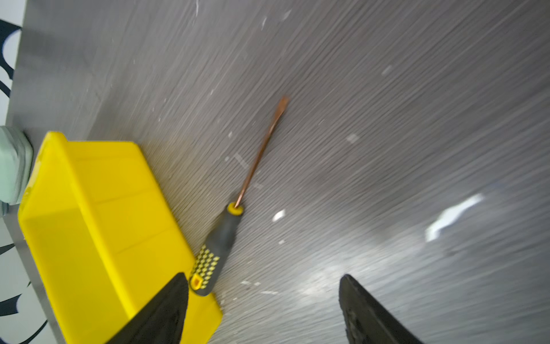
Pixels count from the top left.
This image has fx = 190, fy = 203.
Facing the same way as the lens, would the bin near <109, 247> be off to your left or right?
A) right
B) left
Answer: B
Does the bin near <109, 247> appear somewhere other than left of the photo's centre?
A) yes
B) no
Answer: B
